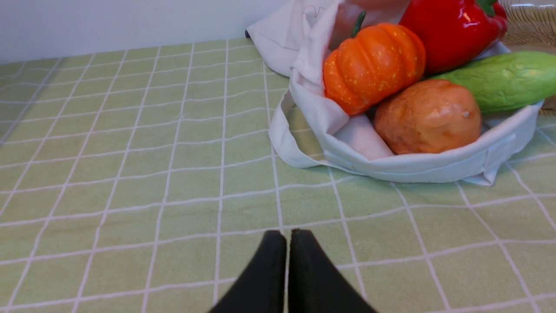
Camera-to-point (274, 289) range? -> About 82 mm.
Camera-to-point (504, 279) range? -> About 241 mm.
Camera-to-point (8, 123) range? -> About 434 mm.
